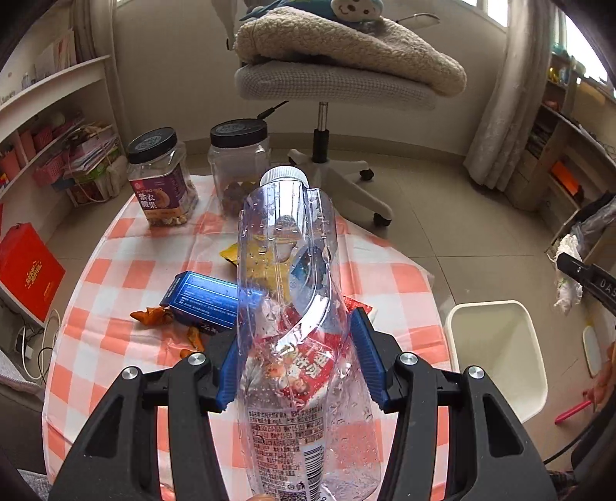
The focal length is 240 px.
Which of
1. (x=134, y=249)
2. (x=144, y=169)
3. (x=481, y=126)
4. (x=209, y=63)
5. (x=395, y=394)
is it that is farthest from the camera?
(x=481, y=126)

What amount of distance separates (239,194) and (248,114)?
35.64 inches

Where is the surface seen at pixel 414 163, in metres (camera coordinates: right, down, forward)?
(0.633, -0.519, 1.175)

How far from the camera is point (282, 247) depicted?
106 millimetres

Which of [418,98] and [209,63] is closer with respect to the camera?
[418,98]

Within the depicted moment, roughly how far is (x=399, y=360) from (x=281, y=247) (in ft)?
0.223

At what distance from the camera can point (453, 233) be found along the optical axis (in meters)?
0.817

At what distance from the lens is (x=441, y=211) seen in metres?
0.902

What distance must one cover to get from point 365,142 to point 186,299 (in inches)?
48.66

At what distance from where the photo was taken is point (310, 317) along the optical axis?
0.092m

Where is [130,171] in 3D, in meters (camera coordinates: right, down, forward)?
(-0.287, -0.139, 0.299)

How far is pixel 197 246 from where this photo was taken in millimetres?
364

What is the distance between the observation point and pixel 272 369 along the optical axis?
7.9 cm

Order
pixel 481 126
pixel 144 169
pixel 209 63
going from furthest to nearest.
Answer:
1. pixel 481 126
2. pixel 209 63
3. pixel 144 169

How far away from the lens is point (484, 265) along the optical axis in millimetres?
714

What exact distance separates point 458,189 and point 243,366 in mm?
1365

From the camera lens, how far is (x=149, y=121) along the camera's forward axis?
3.080ft

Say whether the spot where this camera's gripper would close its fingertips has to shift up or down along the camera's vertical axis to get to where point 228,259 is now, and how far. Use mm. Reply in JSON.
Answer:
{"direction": "up", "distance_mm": 29}

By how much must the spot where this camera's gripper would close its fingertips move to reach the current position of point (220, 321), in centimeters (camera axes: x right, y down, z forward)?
(-9.3, 4.0, 11.9)

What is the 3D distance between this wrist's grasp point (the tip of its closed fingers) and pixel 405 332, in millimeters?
218

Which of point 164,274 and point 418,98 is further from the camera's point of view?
point 418,98

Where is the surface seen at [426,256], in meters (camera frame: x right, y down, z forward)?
(0.416, 0.004, 0.729)

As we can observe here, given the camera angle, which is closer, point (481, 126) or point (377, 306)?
point (377, 306)

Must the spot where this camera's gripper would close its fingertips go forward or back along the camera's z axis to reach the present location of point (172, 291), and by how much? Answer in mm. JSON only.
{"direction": "forward", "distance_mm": 145}

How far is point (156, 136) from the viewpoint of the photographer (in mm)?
303

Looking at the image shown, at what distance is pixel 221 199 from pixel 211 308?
21.5cm

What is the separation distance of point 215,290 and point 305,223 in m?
0.203
